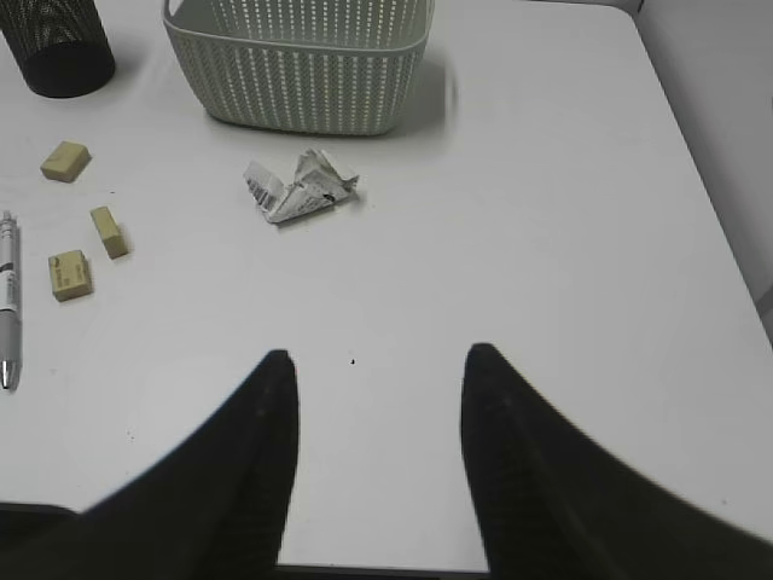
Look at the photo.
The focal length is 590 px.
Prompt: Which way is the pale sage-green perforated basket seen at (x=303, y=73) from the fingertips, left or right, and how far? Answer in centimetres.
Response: Left 5.2 cm

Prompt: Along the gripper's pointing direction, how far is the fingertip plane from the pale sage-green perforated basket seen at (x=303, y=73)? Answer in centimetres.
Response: Roughly 36.6 cm

